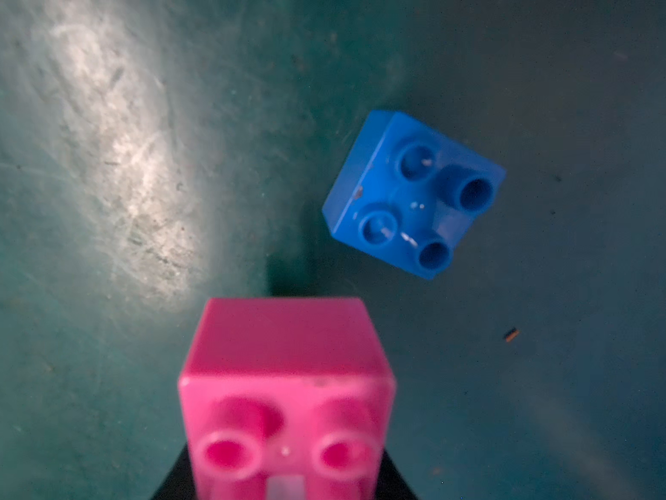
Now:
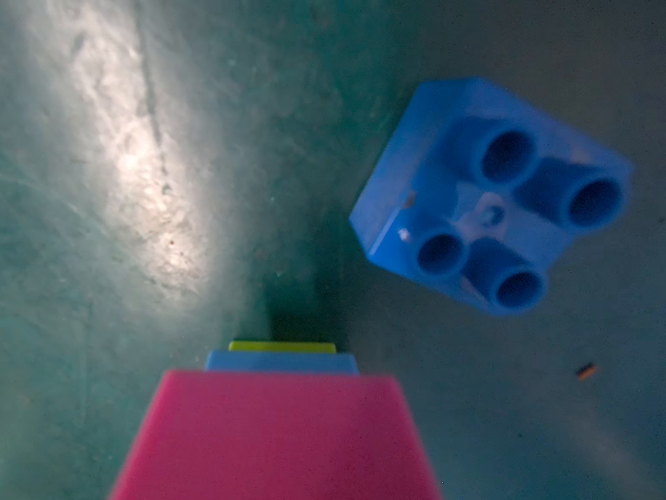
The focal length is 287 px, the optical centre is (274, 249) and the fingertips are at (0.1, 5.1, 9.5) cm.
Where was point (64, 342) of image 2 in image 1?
[86, 315]
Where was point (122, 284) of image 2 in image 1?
[139, 263]
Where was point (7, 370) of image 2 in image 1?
[34, 340]
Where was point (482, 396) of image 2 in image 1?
[432, 358]
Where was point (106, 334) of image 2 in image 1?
[123, 307]
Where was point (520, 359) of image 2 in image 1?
[459, 324]
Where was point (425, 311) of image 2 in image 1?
[383, 284]
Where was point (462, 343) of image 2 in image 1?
[413, 311]
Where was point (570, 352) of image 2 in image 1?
[497, 320]
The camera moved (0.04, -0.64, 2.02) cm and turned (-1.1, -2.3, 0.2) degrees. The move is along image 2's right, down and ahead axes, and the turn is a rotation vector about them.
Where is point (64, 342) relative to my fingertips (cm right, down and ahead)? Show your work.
Match in image 1: (86, 315)
Lens distortion: small
Corrected for the turn = (86, 315) rotated by (1.1, 2.3, -0.2) degrees = (103, 308)
Parallax in x = 103 - 64 = 39 px
Pixels from centre = 103 - 274 = -171 px
Depth = (focal length · move right - pixels from centre · move ahead) / parallax = (287 · 0.04 - (-171) · 2.02) / 39 = (11.48 - (-345.42)) / 39 = 356.9 / 39 = 9.2 cm
Right of the camera ≈ -6.8 cm
Down from the camera ≈ 2.8 cm
Offset = (right, down, depth) - fingertips = (-6.8, 2.8, 9.2) - (0.1, 5.1, 9.5) = (-6.9, -2.3, -0.3) cm
Between the fingers? no
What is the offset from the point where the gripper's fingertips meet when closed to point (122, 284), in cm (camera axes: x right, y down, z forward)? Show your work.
Match in image 1: (139, 263)
Lens distortion: small
Corrected for the turn = (139, 263) rotated by (1.1, 2.3, -0.2) degrees = (153, 258)
Parallax in x = 153 - 122 = 31 px
Pixels from centre = 153 - 274 = -121 px
Depth = (focal length · move right - pixels from centre · move ahead) / parallax = (287 · 0.04 - (-121) · 2.02) / 31 = (11.48 - (-244.42)) / 31 = 255.9 / 31 = 8.3 cm
Right of the camera = (x - centre x) · depth / focal length = (122 - 274) · 8.3 / 287 = -4.4 cm
Down from the camera = (y - centre y) · depth / focal length = (284 - 249) · 8.3 / 287 = 1.0 cm
Offset = (right, down, depth) - fingertips = (-4.4, 1.0, 8.3) - (0.1, 5.1, 9.5) = (-4.5, -4.1, -1.2) cm
Between the fingers? no
